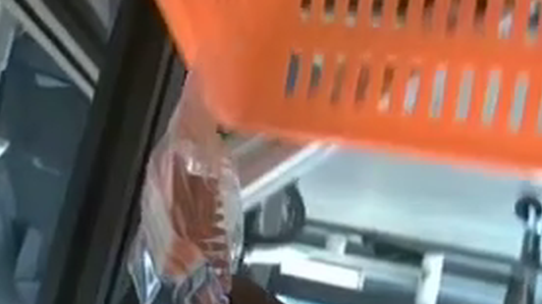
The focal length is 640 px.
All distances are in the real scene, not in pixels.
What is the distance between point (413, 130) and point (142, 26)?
0.292ft

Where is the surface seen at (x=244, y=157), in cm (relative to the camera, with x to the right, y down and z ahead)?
(-1.0, 0.2, 21.3)

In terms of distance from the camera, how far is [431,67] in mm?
194

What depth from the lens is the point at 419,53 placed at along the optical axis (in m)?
0.195

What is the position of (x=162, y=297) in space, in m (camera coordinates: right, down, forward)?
(-0.016, 0.021, 0.089)

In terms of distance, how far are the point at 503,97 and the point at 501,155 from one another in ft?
0.053

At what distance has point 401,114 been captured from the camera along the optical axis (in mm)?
194

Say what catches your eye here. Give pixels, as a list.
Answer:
- clear packet (185, 228)

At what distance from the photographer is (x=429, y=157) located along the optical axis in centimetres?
19.3

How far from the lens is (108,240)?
194 millimetres

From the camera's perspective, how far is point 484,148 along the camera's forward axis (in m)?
0.191

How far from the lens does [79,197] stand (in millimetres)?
194

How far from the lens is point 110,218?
195 mm

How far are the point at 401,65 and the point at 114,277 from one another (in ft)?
0.350
